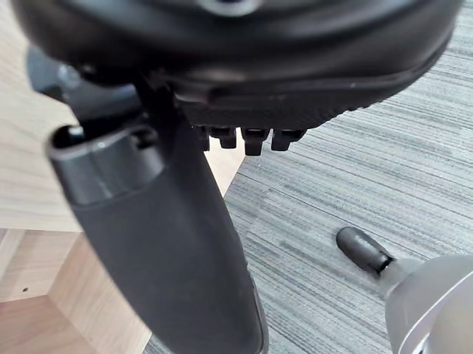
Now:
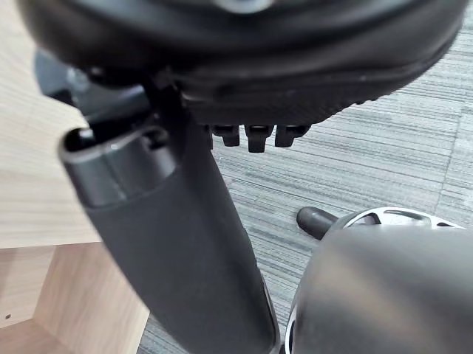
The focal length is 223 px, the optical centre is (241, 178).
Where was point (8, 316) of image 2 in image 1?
[25, 289]
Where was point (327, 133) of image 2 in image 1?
[378, 156]
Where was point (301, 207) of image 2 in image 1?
[341, 228]
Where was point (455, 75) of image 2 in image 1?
out of view
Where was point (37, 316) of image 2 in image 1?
[52, 293]
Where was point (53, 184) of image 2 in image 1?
hidden
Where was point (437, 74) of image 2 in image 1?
out of view
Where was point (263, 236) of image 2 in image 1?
[294, 253]
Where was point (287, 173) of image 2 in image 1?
[329, 192]
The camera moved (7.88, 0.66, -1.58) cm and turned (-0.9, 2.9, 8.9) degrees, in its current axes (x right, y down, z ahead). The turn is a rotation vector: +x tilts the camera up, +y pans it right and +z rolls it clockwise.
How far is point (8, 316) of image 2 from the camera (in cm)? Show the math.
Same point in image 1: (25, 289)
Lens distortion: too large to triangulate
Depth ≈ 64.3 cm
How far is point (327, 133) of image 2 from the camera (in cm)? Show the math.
Same point in image 1: (378, 156)
Lens distortion: small
With the camera's turn undone = (378, 156) rotated by (0.9, -2.9, -8.9) degrees = (358, 134)
Shift in x = 358 - 327 = 31 px
Pixels from centre = 358 - 241 = 117 px
Depth = (focal length · move right - pixels from centre · move ahead) / shift = (223 · 7.88 - 117 · (-1.58)) / 31 = (1757.24 - (-184.86)) / 31 = 1942.1 / 31 = 62.6 cm
